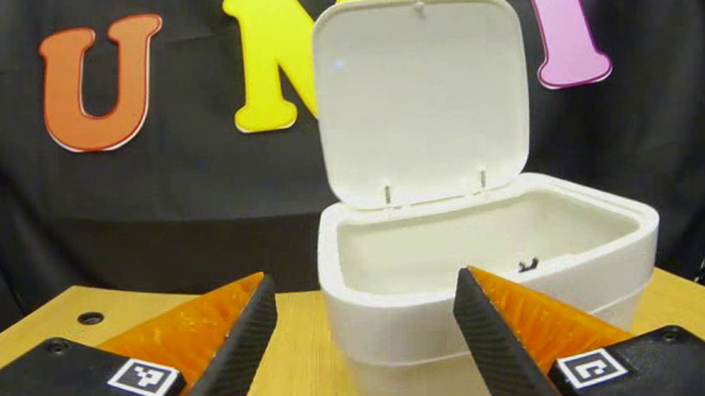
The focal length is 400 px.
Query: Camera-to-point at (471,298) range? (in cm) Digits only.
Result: 13.7
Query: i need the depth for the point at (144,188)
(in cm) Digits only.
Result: 62.5
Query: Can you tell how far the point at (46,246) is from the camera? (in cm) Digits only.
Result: 65.2
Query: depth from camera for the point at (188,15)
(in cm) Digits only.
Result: 59.0
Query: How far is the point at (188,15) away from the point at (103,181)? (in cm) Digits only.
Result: 38.0
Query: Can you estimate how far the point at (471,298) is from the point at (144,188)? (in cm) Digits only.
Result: 63.7
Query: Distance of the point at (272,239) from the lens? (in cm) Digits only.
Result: 64.6
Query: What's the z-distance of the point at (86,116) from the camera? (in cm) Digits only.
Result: 60.1
